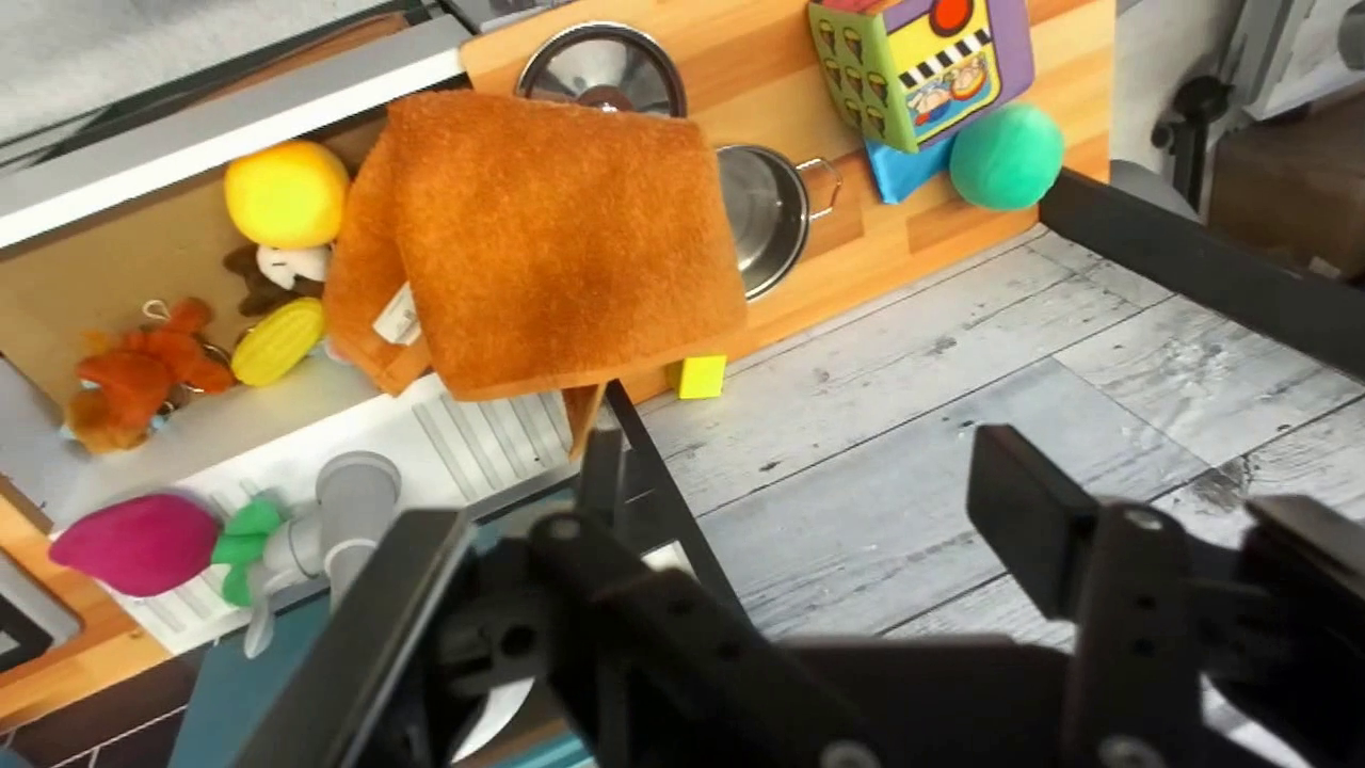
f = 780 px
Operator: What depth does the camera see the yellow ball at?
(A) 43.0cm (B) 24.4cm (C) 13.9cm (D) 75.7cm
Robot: A
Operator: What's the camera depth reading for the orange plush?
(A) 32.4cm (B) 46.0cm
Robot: B
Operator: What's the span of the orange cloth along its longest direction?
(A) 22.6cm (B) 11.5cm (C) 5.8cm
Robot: A
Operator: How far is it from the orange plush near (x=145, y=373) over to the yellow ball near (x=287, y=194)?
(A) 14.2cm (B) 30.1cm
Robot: A
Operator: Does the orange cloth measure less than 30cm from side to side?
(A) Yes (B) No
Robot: A
